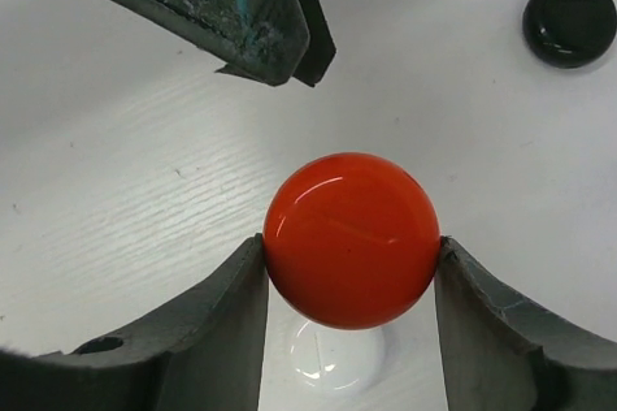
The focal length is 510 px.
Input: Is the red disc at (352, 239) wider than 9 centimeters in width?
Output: nope
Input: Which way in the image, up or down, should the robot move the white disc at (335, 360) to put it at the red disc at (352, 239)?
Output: up
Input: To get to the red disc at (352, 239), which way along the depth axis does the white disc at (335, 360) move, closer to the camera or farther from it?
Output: closer
